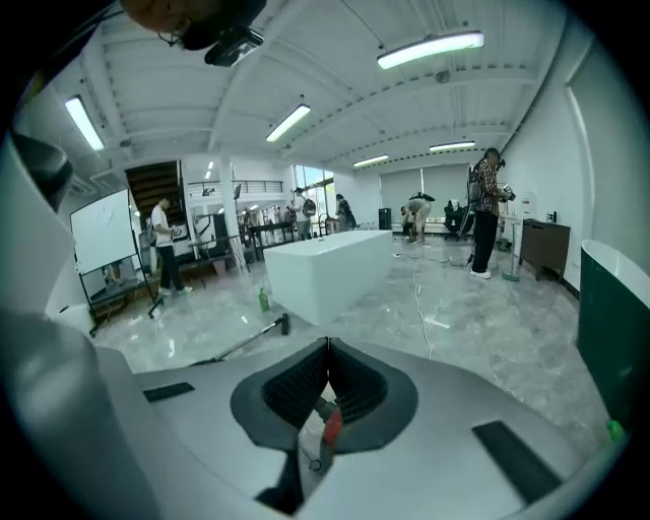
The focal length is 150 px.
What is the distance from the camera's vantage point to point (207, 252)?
3094 millimetres

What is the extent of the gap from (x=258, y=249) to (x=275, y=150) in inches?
110.30

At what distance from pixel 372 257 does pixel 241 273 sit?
261.3 cm

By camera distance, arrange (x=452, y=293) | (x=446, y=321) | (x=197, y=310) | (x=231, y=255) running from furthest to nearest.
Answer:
(x=231, y=255), (x=197, y=310), (x=452, y=293), (x=446, y=321)

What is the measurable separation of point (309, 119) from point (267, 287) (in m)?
3.363

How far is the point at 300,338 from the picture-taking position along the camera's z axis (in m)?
1.060

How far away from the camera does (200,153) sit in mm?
2405

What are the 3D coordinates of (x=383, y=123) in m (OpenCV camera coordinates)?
(1.290, -3.174, 2.688)

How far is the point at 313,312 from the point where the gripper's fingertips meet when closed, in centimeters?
110.8

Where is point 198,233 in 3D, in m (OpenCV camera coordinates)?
(-3.201, -0.711, 3.128)

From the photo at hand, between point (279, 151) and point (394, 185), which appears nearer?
point (279, 151)

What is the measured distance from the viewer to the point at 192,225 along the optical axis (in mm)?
2855

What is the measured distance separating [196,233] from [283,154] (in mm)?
3087

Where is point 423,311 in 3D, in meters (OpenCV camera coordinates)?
(0.824, 0.428, 1.161)

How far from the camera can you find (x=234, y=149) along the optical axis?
2.877 meters

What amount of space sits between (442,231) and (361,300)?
5240 mm

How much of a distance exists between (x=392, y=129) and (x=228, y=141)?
3953 millimetres

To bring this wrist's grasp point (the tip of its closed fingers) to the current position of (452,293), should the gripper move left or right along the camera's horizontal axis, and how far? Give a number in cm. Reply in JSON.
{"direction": "right", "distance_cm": 131.3}

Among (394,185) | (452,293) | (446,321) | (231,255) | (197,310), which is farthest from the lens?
(394,185)

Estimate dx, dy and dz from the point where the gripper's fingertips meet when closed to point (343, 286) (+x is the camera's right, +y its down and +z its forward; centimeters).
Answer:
(14.7, 16.0, 116.5)

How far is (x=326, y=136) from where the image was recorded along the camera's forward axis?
3.275m

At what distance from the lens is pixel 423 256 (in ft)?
8.693

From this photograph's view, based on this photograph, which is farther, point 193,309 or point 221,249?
point 221,249

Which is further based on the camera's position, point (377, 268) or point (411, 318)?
point (377, 268)

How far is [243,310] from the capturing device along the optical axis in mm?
1527

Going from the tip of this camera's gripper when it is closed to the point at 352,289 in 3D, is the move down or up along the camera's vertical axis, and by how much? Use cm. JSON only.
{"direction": "down", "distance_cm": 20.8}

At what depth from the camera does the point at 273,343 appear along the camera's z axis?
102.6 cm
